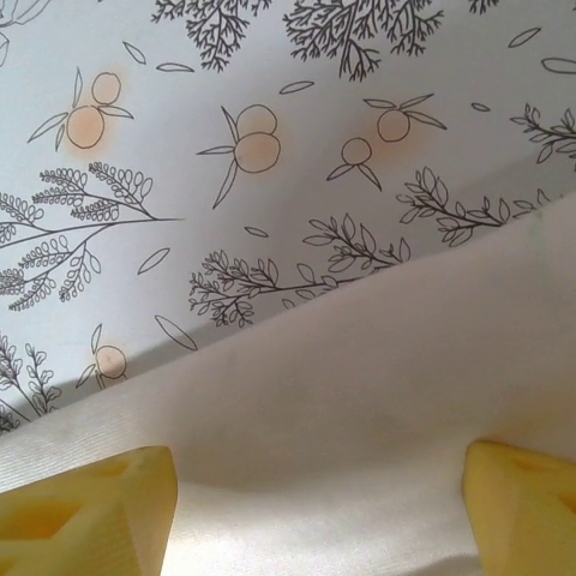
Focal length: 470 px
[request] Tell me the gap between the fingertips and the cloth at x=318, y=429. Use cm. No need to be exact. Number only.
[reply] 1
